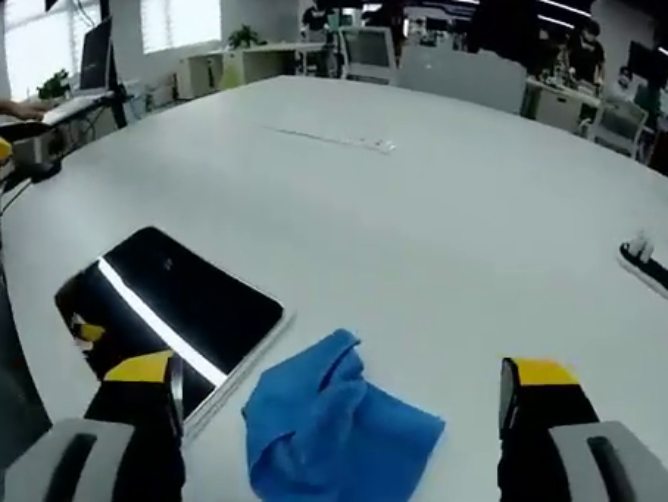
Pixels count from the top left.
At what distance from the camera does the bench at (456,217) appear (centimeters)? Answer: 37.1 cm
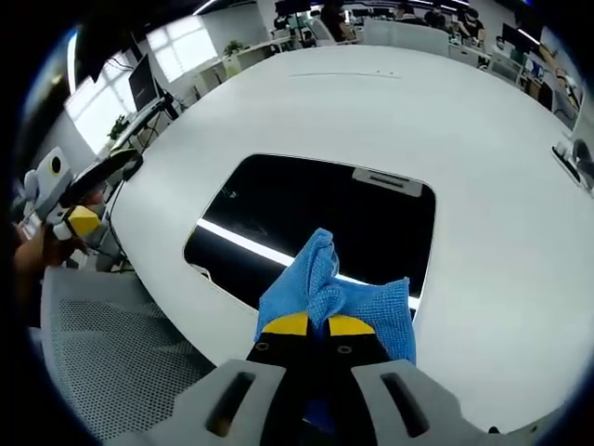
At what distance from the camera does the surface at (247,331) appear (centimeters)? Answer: 13.4 cm
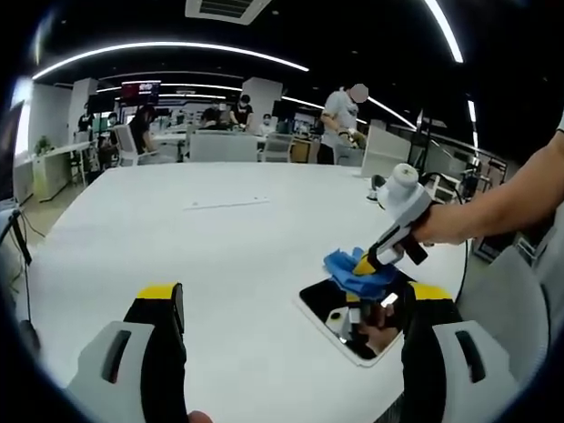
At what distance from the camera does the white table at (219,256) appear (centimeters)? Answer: 35.1 cm
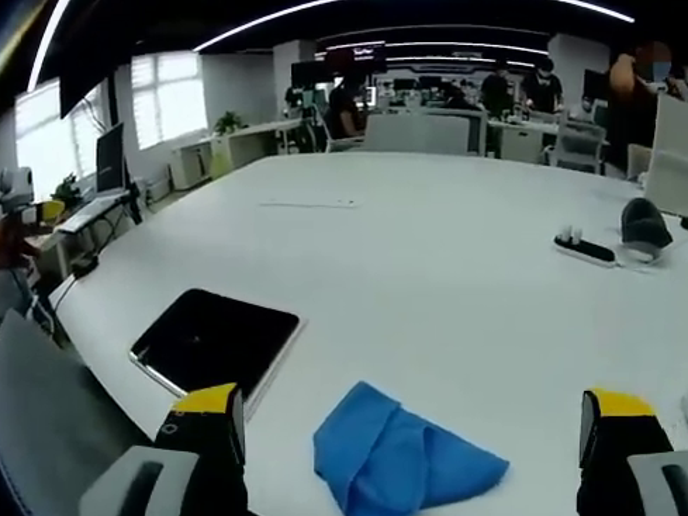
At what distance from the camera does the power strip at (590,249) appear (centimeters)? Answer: 37.9 cm
